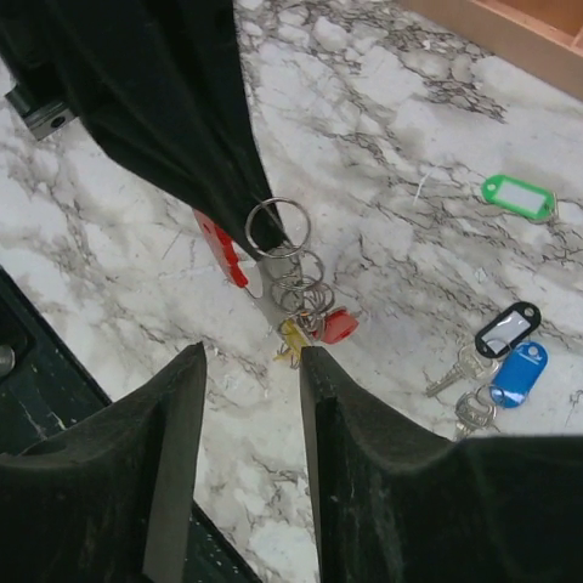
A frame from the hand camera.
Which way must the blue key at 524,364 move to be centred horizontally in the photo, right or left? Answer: Left.
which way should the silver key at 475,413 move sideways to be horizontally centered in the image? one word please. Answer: Left.
